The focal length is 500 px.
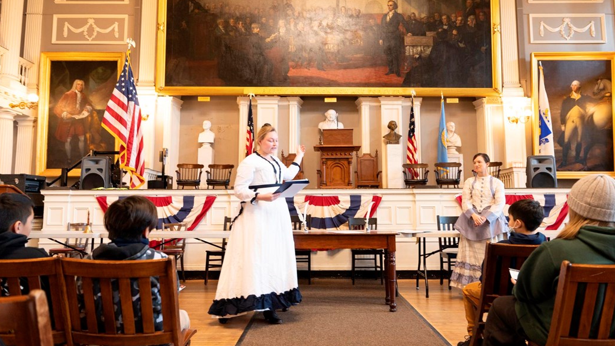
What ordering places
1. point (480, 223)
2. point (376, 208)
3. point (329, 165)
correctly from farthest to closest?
point (329, 165), point (376, 208), point (480, 223)

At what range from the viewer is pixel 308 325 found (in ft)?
14.1

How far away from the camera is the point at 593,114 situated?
38.0ft

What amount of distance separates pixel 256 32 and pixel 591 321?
36.9ft

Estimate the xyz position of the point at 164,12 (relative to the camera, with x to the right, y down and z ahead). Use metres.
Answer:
(-3.47, -3.89, 12.14)

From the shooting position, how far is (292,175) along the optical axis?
4571mm

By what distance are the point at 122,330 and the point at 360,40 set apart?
10.9 metres

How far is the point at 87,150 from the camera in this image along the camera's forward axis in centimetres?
1200

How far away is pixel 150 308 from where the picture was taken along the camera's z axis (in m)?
2.11

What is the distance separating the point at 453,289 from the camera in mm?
6541

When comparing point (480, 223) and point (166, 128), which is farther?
point (166, 128)

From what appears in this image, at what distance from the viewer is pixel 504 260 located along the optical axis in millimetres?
2847

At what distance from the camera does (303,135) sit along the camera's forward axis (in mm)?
12813

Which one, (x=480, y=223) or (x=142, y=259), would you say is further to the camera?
(x=480, y=223)

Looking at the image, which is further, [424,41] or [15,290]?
[424,41]

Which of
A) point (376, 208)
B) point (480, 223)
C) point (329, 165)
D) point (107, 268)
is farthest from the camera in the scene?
point (329, 165)

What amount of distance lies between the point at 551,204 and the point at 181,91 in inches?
329

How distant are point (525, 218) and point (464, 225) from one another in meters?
2.23

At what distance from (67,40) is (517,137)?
36.8 feet

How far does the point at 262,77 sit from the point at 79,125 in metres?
4.51

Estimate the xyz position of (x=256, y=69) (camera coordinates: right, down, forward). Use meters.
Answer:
(-1.23, -2.51, 12.10)

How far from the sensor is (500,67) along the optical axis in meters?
11.9

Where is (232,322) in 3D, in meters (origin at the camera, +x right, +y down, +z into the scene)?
(-0.66, 1.32, 4.48)
